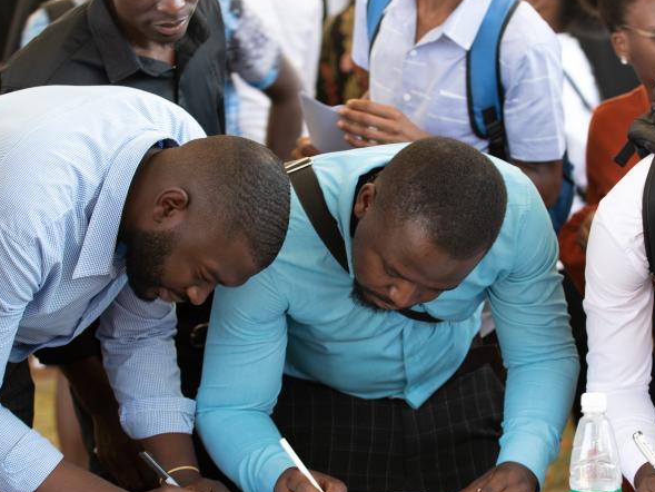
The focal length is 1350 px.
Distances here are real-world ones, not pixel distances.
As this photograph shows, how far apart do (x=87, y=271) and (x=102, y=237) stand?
2.5 inches

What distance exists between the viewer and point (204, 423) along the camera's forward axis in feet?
8.57

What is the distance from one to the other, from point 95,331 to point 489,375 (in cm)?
84

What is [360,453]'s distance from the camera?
278 centimetres

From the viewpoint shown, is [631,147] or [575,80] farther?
[575,80]

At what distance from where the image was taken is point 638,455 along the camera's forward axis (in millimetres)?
2367

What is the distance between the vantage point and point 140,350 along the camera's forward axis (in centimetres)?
263

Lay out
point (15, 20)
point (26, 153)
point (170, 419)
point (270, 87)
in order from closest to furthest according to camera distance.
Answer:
point (26, 153) < point (170, 419) < point (270, 87) < point (15, 20)

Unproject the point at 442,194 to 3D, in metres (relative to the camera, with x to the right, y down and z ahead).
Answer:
(0.20, -0.09, 2.30)

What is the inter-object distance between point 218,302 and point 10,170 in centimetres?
57

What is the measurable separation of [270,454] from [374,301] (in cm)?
35

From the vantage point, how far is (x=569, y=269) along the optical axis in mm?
3218

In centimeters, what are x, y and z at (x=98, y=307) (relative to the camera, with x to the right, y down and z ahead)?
(-42, 11, 248)

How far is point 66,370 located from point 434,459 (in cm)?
82

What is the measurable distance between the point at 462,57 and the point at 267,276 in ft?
2.97

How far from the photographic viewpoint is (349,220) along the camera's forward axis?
2.53 meters

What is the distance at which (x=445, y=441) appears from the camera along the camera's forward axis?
2.81m

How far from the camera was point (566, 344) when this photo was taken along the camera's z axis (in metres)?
2.68

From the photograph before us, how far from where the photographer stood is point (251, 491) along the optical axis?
2.53 meters

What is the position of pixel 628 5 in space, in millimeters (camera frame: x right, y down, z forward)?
(747, -597, 3297)

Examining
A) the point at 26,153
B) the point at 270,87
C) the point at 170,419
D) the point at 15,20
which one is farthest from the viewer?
the point at 15,20

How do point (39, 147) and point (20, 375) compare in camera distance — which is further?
point (20, 375)

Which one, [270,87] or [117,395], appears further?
[270,87]
